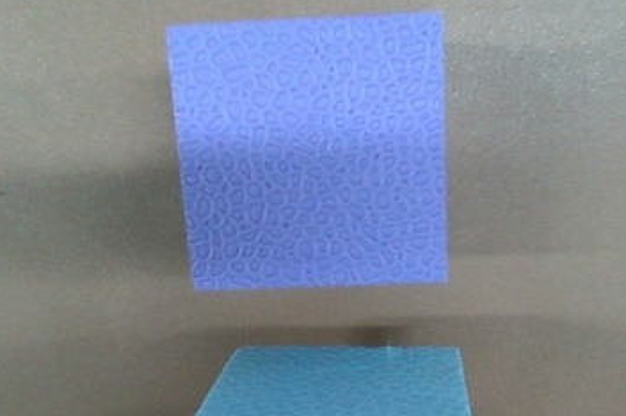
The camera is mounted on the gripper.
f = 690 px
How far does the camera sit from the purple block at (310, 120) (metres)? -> 0.151
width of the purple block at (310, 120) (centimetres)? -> 5.9
